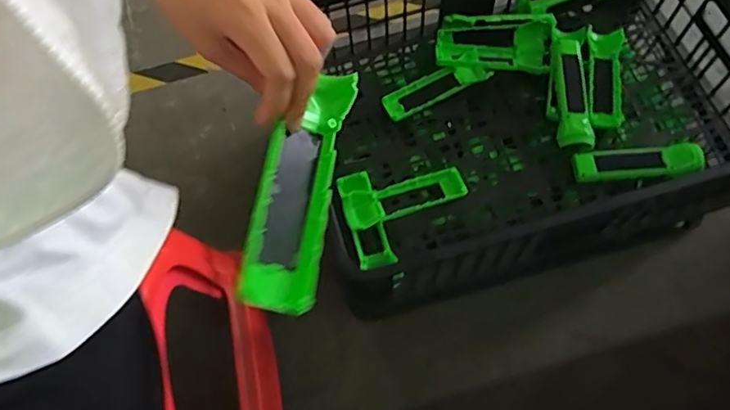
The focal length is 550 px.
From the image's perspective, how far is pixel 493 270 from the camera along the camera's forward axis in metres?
0.696

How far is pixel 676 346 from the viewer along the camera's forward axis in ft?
2.704

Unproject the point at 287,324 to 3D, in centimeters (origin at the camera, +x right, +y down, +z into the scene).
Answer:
(-11.6, 18.0, 82.9)

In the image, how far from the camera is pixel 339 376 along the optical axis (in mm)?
841

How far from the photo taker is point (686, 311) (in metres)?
0.849

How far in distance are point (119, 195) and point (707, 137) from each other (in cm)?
80.4

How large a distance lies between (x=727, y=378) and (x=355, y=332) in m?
0.541

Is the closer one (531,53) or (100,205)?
(100,205)

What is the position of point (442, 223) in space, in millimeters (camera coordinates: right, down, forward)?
(103, 25, 733)

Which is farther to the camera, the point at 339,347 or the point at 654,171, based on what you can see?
the point at 339,347

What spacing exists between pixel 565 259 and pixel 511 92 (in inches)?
10.14

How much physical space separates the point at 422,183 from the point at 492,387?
0.338 meters

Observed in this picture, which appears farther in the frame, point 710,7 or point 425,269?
point 710,7

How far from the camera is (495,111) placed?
828 millimetres

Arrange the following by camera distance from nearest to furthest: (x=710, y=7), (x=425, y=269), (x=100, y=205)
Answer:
(x=100, y=205) < (x=425, y=269) < (x=710, y=7)

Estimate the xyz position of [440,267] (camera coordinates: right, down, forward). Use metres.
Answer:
(0.092, 0.076, 0.670)

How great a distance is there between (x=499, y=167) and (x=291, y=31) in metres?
0.529

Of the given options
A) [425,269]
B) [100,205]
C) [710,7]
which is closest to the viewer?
[100,205]

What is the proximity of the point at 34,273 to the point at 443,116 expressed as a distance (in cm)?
66.6

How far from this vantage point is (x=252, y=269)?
1.049 ft

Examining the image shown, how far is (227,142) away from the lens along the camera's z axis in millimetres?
953

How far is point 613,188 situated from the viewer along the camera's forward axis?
0.766 meters

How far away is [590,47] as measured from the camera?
0.818 m
